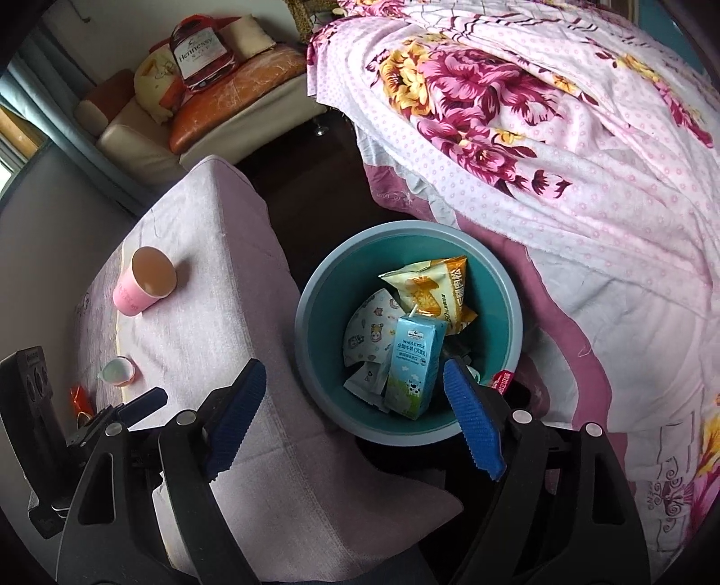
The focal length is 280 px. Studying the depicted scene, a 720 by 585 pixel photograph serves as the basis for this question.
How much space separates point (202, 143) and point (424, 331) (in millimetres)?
1077

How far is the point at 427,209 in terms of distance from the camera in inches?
20.51

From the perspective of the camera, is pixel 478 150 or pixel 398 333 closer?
pixel 478 150

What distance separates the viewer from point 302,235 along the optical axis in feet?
3.245

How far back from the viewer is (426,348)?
286 millimetres

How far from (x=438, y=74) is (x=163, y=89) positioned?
4.430 feet

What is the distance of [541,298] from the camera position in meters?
0.232

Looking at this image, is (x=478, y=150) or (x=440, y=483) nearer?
(x=478, y=150)

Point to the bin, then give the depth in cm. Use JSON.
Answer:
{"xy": [315, 288], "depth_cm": 30.9}

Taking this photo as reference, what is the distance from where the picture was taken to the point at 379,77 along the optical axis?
29.9 cm

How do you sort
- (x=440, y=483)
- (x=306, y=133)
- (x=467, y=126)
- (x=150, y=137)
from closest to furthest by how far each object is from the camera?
1. (x=467, y=126)
2. (x=440, y=483)
3. (x=150, y=137)
4. (x=306, y=133)

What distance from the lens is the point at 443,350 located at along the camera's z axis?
0.331m

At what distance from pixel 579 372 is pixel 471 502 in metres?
0.218

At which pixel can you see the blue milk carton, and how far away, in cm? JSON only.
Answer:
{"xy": [416, 369], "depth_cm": 29.7}

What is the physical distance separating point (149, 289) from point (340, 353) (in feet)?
0.861

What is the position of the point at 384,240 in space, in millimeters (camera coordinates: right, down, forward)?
(34, -58, 320)

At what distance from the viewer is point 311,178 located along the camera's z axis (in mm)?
1075

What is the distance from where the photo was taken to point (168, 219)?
0.378 meters

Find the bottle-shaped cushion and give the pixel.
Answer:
(200, 50)

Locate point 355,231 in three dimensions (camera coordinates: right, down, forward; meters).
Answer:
(0.002, -0.202, 0.933)
